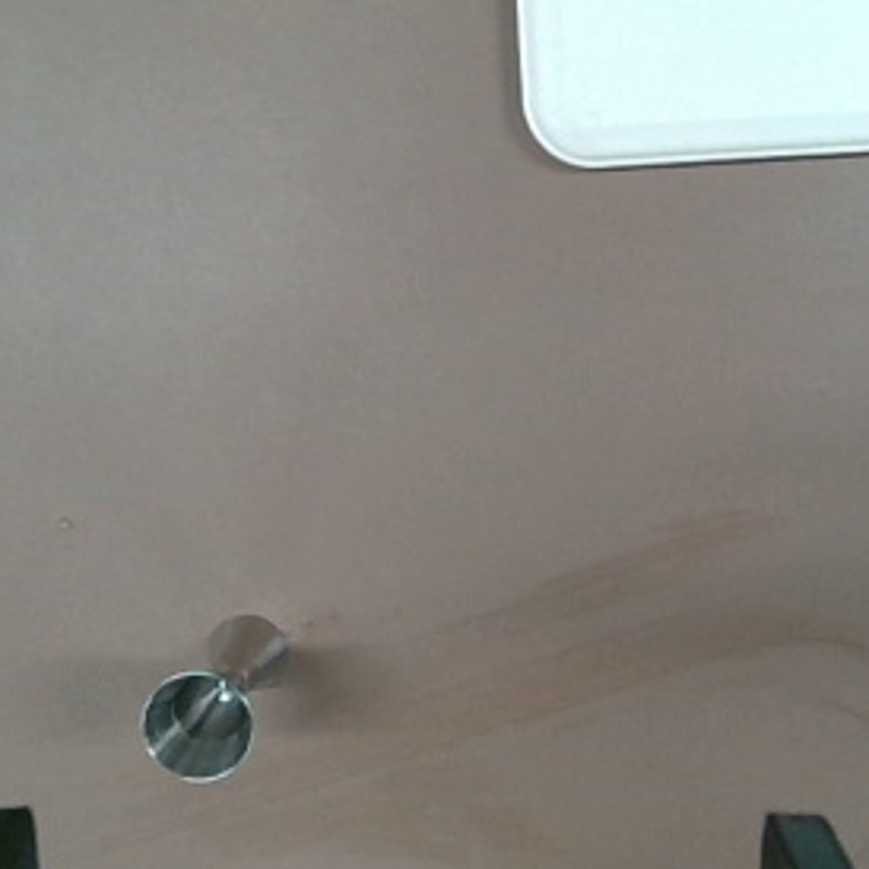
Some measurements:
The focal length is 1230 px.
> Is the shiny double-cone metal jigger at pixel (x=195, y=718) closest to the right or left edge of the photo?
left
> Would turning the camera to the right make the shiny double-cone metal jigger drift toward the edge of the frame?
yes
